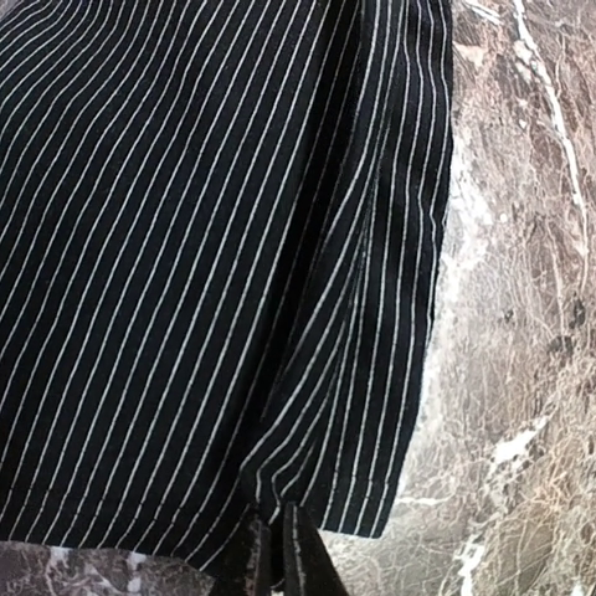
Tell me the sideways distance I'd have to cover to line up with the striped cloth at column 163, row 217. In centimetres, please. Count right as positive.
-3.2
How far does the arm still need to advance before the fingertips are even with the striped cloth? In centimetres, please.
5.1
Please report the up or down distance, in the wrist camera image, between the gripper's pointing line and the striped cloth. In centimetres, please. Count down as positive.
-6.1
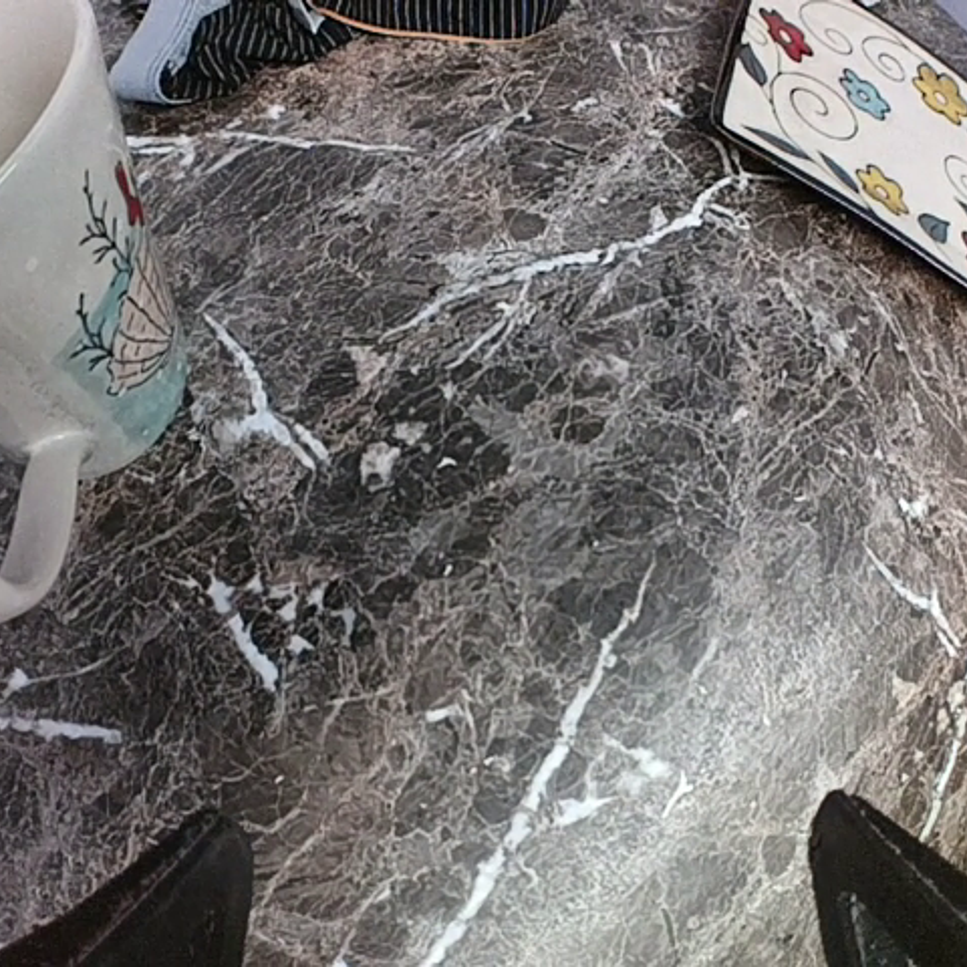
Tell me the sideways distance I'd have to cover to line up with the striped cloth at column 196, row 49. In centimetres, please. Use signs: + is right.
-13.8
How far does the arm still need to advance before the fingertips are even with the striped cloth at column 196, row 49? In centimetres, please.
21.9
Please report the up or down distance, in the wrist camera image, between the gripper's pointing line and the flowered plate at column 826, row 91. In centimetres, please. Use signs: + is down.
-15.9
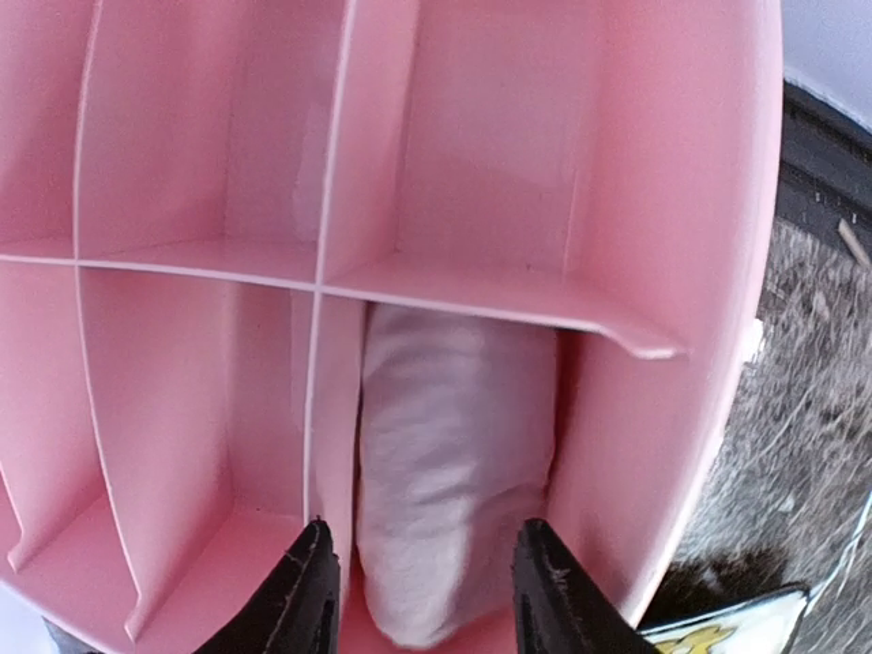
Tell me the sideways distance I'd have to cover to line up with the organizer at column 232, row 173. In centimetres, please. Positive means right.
-6.1
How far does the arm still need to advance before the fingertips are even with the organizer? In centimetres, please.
8.0
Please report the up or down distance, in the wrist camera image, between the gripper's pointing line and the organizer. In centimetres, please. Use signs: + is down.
-7.3
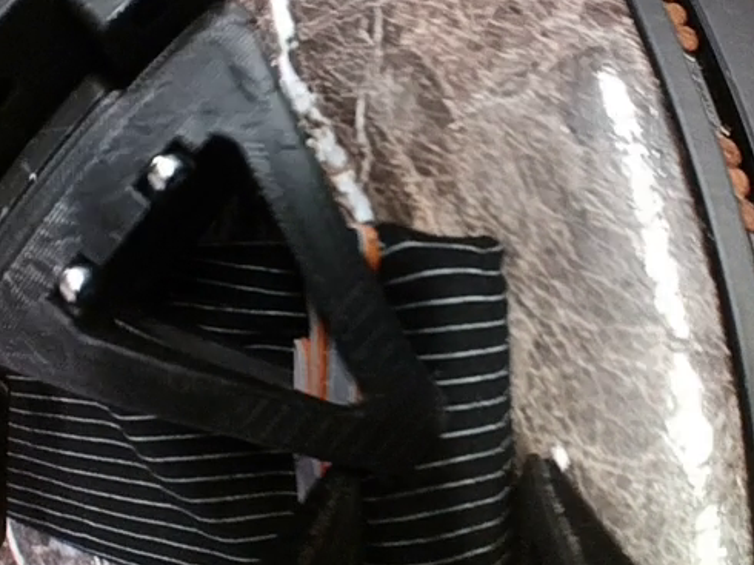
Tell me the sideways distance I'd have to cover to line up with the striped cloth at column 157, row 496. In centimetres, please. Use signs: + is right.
-6.9
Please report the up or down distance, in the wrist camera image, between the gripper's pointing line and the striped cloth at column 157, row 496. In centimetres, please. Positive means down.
+2.0
